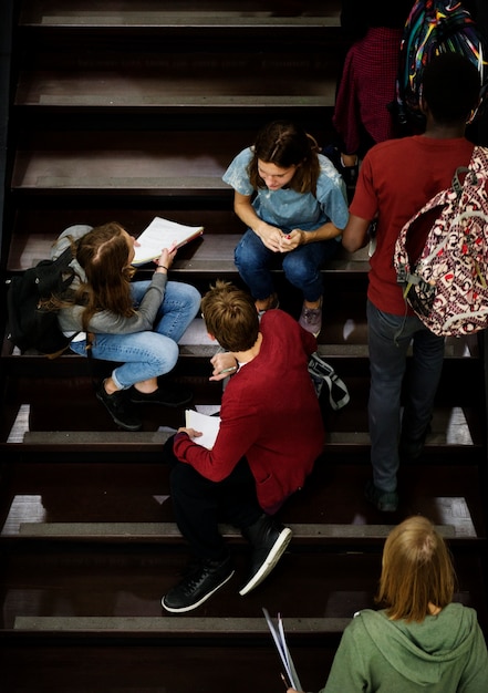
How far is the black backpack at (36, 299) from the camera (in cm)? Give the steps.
Opposite edges: (65, 249), (54, 354)
Actual span ≈ 36.7 cm
Span in pixels = √((65 − 54)² + (354 − 249)²) = 106 px
Focal length ≈ 1620 px
Distance = focal length × actual span ÷ span in pixels = 1620 × 36.7 ÷ 106 = 560.9 cm
